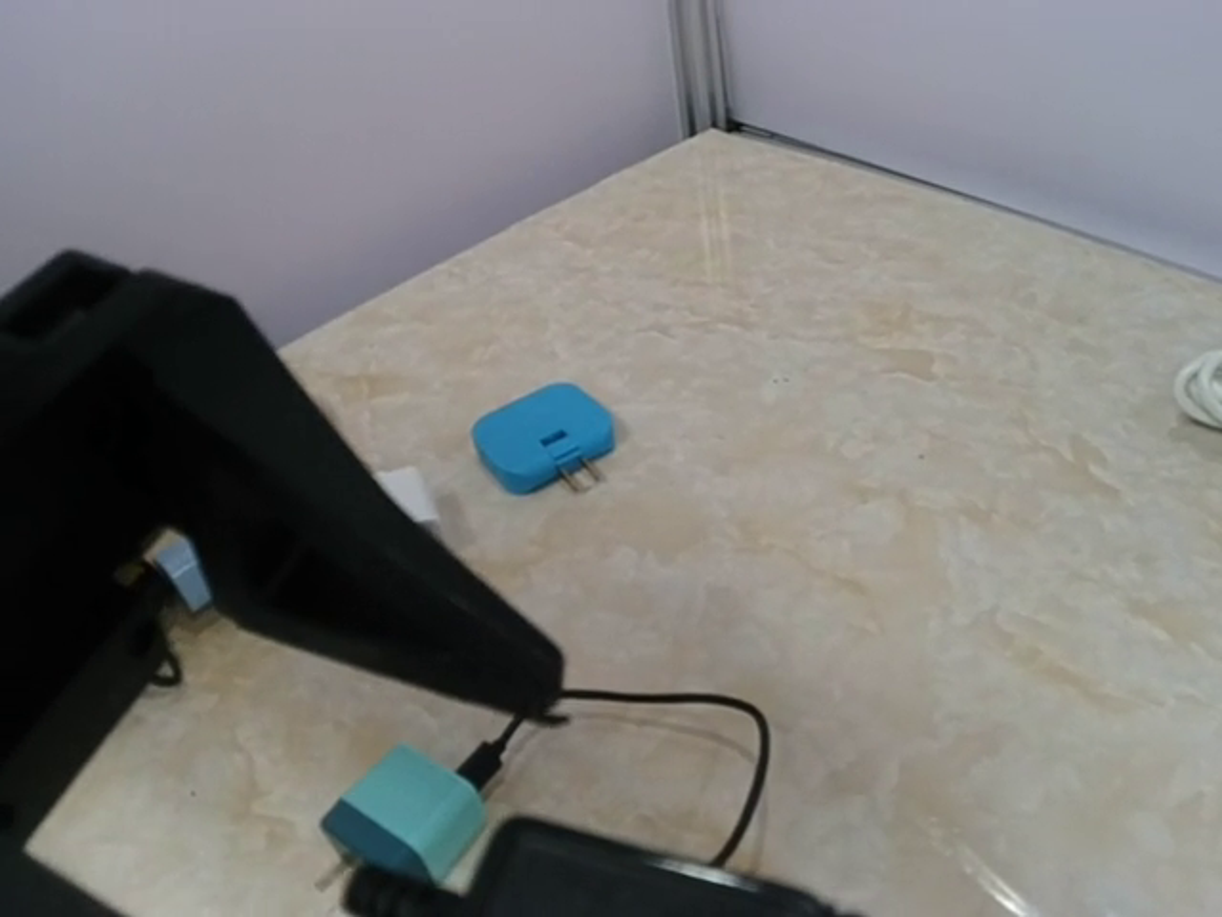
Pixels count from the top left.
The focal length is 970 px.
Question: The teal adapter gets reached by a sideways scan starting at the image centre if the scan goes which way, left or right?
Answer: left

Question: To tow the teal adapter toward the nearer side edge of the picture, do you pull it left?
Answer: yes

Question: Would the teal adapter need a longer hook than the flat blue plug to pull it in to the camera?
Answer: no

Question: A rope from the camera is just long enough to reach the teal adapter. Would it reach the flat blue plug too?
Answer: no

